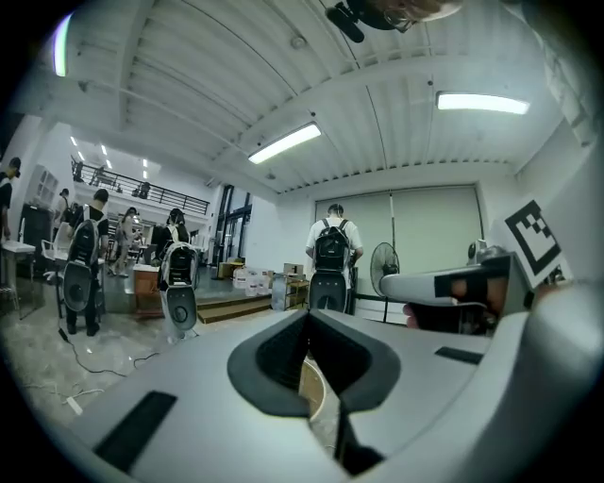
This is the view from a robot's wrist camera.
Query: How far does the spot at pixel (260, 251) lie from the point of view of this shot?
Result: About 412.8 centimetres
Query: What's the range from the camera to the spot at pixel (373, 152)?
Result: About 200.3 centimetres
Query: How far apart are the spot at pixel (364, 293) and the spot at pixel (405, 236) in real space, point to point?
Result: About 137.1 centimetres
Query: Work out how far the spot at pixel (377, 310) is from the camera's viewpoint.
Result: About 219.9 centimetres
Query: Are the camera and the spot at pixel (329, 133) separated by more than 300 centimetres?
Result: No
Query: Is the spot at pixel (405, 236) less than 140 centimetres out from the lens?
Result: No
